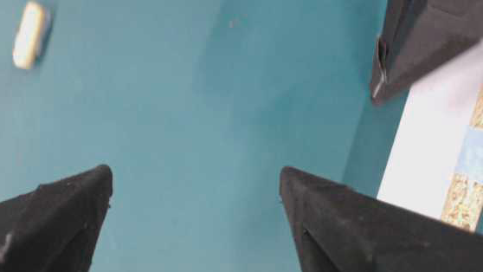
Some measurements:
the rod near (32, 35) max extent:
26 millimetres
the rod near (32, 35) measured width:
13 millimetres
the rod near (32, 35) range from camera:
217 millimetres
